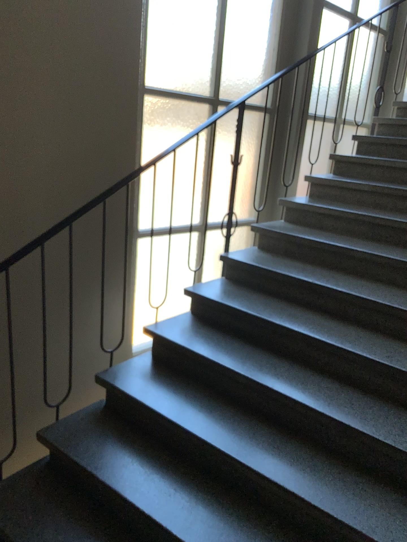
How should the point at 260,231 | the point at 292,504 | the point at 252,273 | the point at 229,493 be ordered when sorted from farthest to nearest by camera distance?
1. the point at 260,231
2. the point at 252,273
3. the point at 229,493
4. the point at 292,504

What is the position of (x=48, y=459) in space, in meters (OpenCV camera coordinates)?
(-0.69, 0.87, 2.05)

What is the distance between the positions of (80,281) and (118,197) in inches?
19.7

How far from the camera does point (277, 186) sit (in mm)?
3750

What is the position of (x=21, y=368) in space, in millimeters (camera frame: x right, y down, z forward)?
(-892, 508, 2242)

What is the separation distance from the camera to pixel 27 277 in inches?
86.5

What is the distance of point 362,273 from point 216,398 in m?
1.11

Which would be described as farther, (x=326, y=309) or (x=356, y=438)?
(x=326, y=309)

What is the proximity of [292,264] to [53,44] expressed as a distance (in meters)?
1.72

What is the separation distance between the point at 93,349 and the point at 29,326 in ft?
1.62

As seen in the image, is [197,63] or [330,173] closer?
[197,63]

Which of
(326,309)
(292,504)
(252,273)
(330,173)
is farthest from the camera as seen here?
(330,173)

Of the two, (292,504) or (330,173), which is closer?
(292,504)

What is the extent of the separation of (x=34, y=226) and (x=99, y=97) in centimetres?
71

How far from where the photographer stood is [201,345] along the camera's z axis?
2.33 metres

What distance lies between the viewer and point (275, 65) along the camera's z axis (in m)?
3.46

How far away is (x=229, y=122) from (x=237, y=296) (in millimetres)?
1363

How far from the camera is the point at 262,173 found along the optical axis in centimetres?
377

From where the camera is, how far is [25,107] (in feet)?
6.62

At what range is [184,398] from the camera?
2102 mm

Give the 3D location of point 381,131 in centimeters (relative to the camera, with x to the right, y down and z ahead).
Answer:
(144, -108, 367)

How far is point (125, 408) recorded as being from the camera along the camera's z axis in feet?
7.09

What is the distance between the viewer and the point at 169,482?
179 cm
